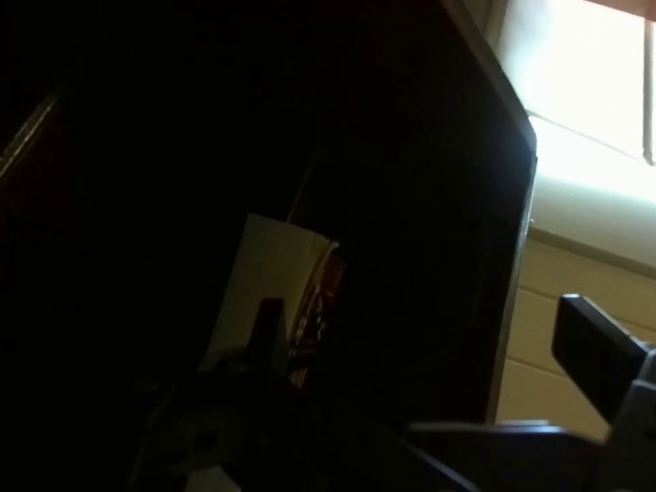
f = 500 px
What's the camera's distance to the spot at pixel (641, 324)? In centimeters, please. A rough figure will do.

approximately 56 centimeters

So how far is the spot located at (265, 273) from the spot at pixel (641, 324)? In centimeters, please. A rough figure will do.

approximately 54 centimeters

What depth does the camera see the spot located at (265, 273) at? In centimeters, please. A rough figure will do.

approximately 19 centimeters

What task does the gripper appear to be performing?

The gripper appears to be reaching for a packaged item inside a dark compartment.

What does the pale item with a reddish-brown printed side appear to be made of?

Cardboard or paper

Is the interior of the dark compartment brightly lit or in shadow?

In deep shadow

